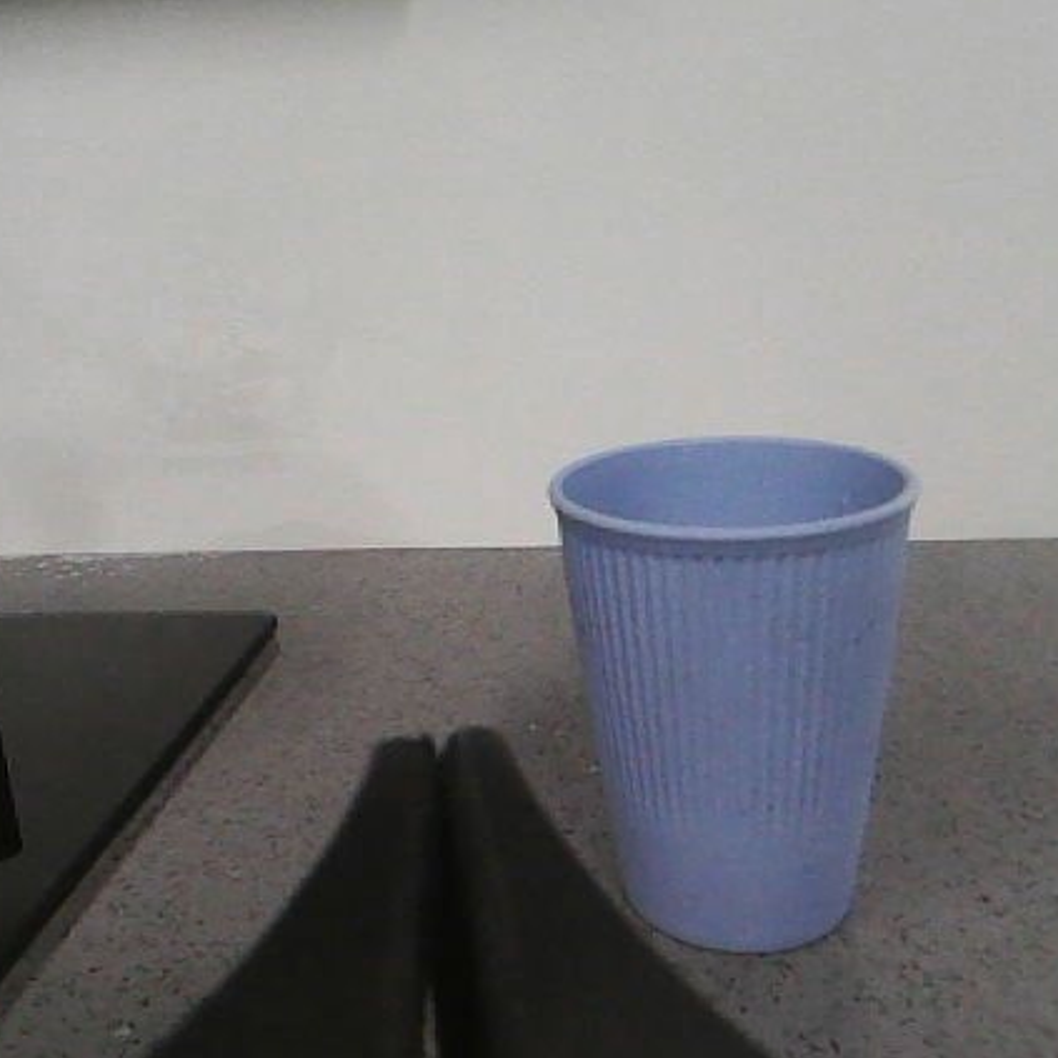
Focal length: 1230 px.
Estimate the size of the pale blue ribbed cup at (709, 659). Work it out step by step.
Real span ≈ 12.3 cm
Endpoints: (670, 934), (741, 439)
Span in the image = √((741 − 670)² + (934 − 439)²) = 500 px
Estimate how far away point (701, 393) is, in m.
0.546
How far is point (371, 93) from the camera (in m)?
0.532
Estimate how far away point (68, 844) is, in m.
0.340
